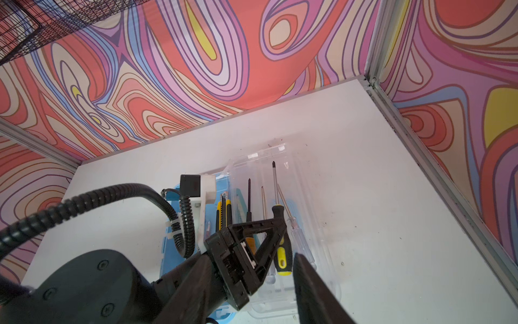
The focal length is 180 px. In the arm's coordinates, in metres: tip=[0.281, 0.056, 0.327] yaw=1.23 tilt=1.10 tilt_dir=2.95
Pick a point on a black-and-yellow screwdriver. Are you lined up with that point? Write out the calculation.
Black-and-yellow screwdriver: at (283, 260)
Going straight down, the gripper lands at: (296, 288)
Offset right in the image ≈ 0.000 m
Offset up in the image ≈ 0.023 m
Image right, in the arm's axes = (cos(yaw), sin(yaw)) = (cos(1.23), sin(1.23)) = (0.334, 0.942)
Image up, in the arm's axes = (-sin(yaw), cos(yaw)) = (-0.942, 0.334)
Move = offset right × image right + offset up × image up = 0.000 × (0.334, 0.942) + 0.023 × (-0.942, 0.334) = (-0.022, 0.008) m
Target = tip + move = (0.281, 0.056) + (-0.022, 0.008) = (0.259, 0.064) m
Length of the move = √((-0.022)² + 0.008²) = 0.023 m
Lined up (within 0.02 m)? 0.023 ≥ 0.02, so no
